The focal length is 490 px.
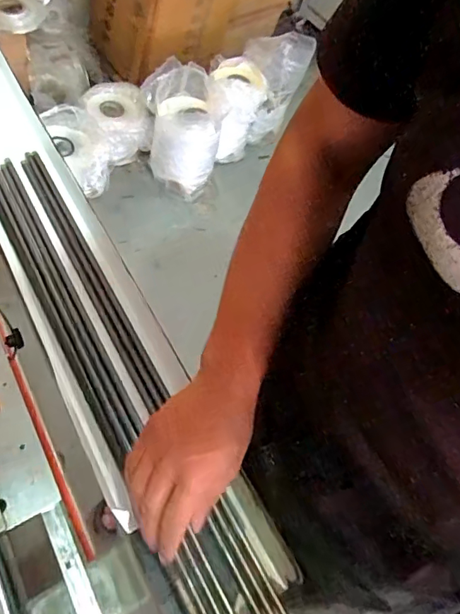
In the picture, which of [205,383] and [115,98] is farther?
[115,98]

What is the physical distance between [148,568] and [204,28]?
6.864ft

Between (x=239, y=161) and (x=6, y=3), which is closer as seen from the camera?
(x=6, y=3)

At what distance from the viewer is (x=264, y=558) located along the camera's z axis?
56.4 cm

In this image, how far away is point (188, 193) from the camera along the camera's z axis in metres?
1.823

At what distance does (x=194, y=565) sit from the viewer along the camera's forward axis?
1.789 feet

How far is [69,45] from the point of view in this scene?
6.178ft

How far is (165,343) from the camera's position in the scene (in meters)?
0.642

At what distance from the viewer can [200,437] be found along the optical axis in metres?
0.450

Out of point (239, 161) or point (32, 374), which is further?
point (239, 161)

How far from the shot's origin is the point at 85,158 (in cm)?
158.3

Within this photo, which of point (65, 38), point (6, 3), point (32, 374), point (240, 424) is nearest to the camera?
point (240, 424)

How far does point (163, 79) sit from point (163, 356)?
1.335 m

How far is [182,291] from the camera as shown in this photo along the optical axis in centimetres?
159.9

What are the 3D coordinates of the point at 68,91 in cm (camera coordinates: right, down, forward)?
(-68.6, -91.2, 192.2)

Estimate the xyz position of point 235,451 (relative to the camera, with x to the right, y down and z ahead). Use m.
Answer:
(0.003, 0.122, 0.448)

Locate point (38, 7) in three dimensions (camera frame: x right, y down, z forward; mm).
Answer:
(-715, -1115, 1647)

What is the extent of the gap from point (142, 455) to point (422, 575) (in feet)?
0.855

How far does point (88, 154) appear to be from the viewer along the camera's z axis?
1.589m

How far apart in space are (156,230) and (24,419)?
1.206 meters

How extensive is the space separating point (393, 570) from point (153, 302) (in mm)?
1180

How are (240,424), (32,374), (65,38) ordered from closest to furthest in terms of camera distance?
(240,424), (32,374), (65,38)

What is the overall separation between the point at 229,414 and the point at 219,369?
0.146ft
